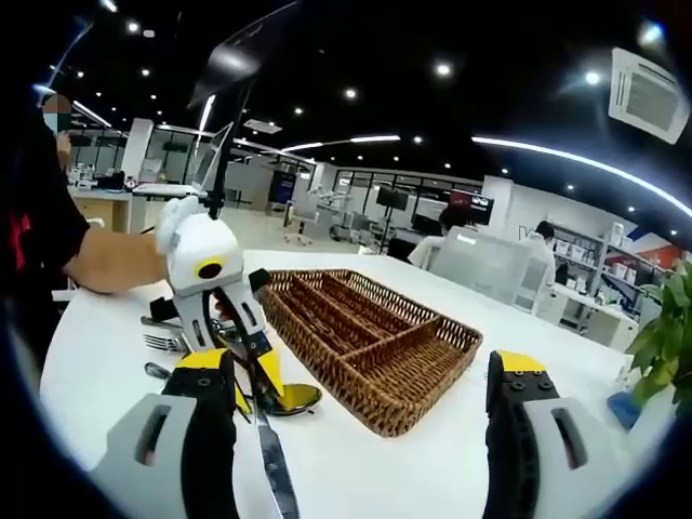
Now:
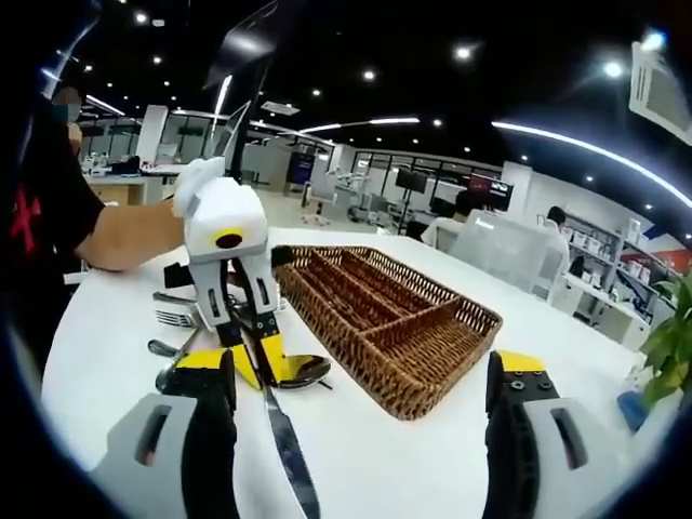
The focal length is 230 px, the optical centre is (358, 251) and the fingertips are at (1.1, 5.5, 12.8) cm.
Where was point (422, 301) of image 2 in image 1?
[401, 322]
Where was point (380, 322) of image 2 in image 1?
[360, 345]
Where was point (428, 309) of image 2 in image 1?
[408, 331]
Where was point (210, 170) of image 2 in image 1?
[186, 208]
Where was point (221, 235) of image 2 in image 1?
[202, 265]
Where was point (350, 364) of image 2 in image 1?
[333, 386]
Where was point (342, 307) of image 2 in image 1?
[323, 330]
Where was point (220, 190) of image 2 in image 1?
[197, 227]
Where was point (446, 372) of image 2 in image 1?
[427, 390]
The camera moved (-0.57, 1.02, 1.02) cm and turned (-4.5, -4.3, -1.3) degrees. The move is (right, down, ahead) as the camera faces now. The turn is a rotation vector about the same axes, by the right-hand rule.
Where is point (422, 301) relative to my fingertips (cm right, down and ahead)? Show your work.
In image 1: (401, 322)
Lens distortion: small
Corrected for the turn = (401, 322) rotated by (4.5, 4.3, 1.3) degrees = (417, 305)
Disparity in x = 417 - 422 = -5 px, too small to triangulate
Depth by eye: about 35.0 cm
Right of the camera: about 10.2 cm
Down from the camera: about 7.9 cm
Offset = (right, down, depth) - fingertips = (10.2, 7.9, 35.0) - (1.1, 5.5, 12.8) = (9.1, 2.4, 22.2) cm
If I closed now, would that point be between the fingertips? no
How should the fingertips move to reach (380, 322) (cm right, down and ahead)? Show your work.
In image 1: (360, 345)
Lens distortion: small
Corrected for the turn = (360, 345) rotated by (4.5, 4.3, 1.3) degrees = (375, 325)
Disparity in x = 375 - 380 = -5 px, too small to triangulate
Depth by eye: about 30.2 cm
Right of the camera: about 3.0 cm
Down from the camera: about 9.7 cm
Offset = (right, down, depth) - fingertips = (3.0, 9.7, 30.2) - (1.1, 5.5, 12.8) = (1.9, 4.2, 17.4) cm
If I closed now, would that point be between the fingertips? no
